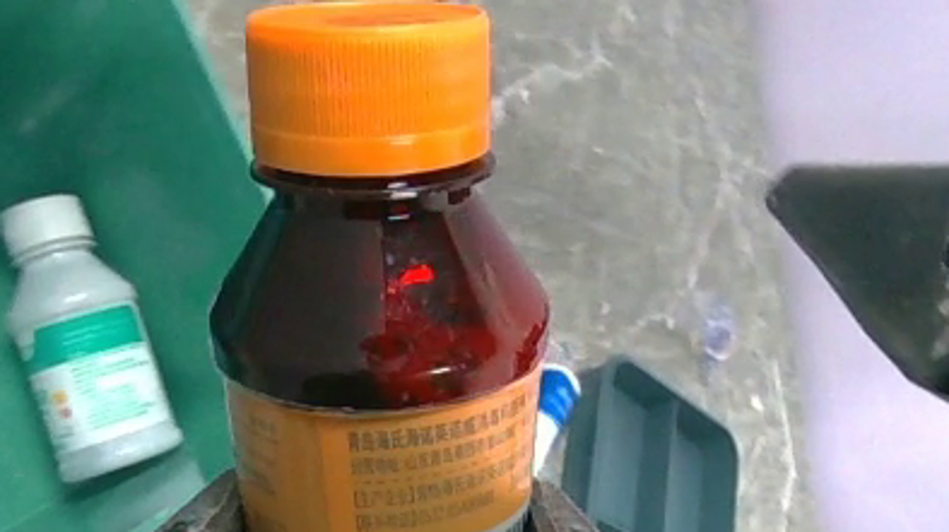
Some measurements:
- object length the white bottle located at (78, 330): 10 cm
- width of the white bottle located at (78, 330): 4 cm
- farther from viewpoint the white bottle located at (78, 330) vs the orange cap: The white bottle
